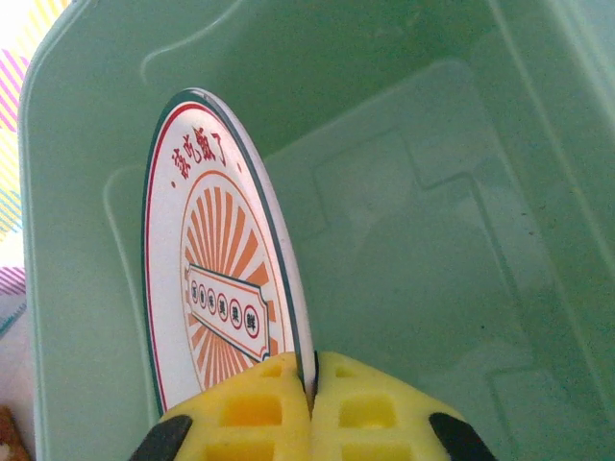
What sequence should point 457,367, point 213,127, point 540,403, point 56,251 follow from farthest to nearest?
point 457,367, point 540,403, point 56,251, point 213,127

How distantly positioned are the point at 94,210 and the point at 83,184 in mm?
18

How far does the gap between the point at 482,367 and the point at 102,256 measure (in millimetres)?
251

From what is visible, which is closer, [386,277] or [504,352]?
[504,352]

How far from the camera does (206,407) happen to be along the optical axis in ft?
0.216

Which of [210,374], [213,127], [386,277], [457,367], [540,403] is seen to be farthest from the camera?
[386,277]

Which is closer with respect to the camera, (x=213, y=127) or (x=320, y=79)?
(x=213, y=127)

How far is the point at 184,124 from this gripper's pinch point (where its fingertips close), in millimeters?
104

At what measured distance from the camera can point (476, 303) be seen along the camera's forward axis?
0.254m

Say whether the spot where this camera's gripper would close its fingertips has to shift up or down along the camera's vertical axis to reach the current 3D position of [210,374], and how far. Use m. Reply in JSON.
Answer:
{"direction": "down", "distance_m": 0.030}

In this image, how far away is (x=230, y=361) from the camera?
0.496 ft

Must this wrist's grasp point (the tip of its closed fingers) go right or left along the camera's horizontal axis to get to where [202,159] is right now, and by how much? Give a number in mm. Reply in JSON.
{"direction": "left", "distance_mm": 41}

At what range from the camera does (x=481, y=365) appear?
249 millimetres

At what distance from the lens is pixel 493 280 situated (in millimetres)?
249

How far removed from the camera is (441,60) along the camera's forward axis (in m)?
0.276

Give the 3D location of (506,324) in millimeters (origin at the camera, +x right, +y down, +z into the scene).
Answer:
(132, 60, 243)

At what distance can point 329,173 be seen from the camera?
321 mm

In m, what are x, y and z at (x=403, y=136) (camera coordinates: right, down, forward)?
(0.077, -0.073, 0.291)

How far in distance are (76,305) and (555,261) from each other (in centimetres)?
27.7

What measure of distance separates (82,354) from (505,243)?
259 mm

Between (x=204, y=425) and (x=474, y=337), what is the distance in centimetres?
23.6

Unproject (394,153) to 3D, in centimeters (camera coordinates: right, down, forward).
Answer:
(7.1, -6.1, 29.3)

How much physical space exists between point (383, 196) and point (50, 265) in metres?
0.224

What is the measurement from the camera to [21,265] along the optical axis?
561 millimetres

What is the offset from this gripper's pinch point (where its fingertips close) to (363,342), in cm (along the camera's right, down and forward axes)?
(4.5, 5.0, 19.8)

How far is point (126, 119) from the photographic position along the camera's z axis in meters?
0.257

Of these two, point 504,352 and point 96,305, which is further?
point 504,352
